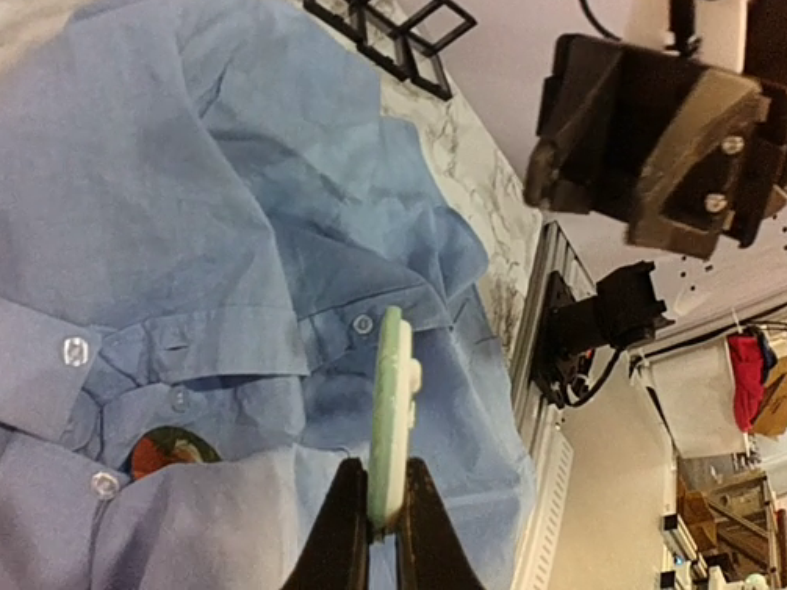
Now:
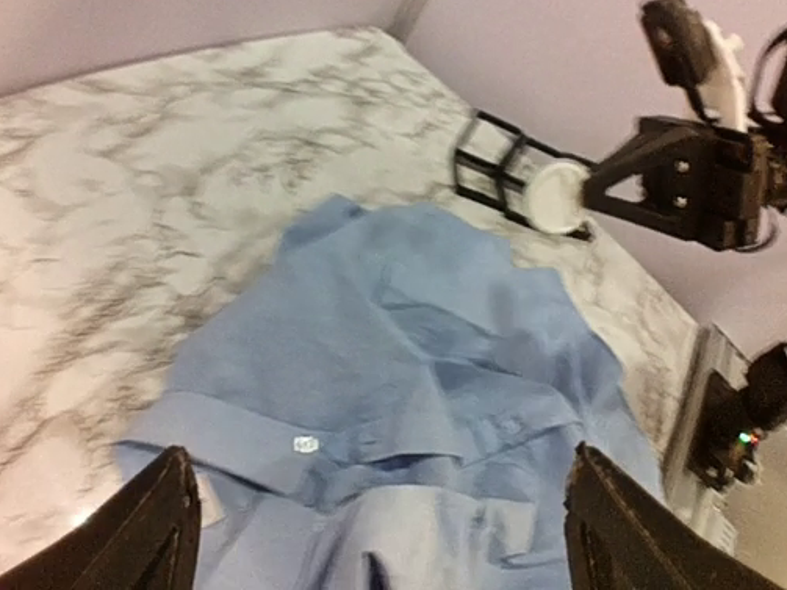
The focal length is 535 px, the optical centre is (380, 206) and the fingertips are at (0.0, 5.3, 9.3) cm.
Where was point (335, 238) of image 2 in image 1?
[152, 12]
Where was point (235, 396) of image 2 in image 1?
out of view
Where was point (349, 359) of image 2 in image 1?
[150, 212]
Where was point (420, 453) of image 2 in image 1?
[253, 373]
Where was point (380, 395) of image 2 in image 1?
[194, 273]
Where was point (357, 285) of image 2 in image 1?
[173, 90]
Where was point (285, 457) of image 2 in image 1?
[45, 373]
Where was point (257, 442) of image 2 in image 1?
[0, 347]
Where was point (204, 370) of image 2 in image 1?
out of view
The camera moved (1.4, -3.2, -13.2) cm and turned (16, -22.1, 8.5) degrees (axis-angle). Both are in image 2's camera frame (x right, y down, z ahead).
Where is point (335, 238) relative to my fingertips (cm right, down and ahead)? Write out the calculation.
Match in image 1: (152, 12)
Lens distortion: too large to triangulate
Depth by eye ~ 35.3 cm
Right of the camera = (x - centre x) * depth / focal length = (335 - 380) * 35.3 / 535 = -3.0 cm
Down from the camera = (y - centre y) * depth / focal length = (238 - 206) * 35.3 / 535 = 2.1 cm
Offset = (right, down, depth) - fingertips = (-3.0, 2.1, 35.3) - (0.0, 5.3, 9.3) = (-3.0, -3.2, 26.0) cm
If I closed now, would that point be between the fingertips? no
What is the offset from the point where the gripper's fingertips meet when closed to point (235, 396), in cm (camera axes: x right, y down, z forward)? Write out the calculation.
Match in image 1: out of view, so can't triangulate
Depth by eye ~ 32.1 cm
Right of the camera ~ -9.3 cm
Down from the camera ~ 12.2 cm
Offset = (right, down, depth) - fingertips = (-9.3, 12.2, 32.1) - (0.0, 5.3, 9.3) = (-9.3, 6.9, 22.8) cm
If I closed now, would that point be between the fingertips? no
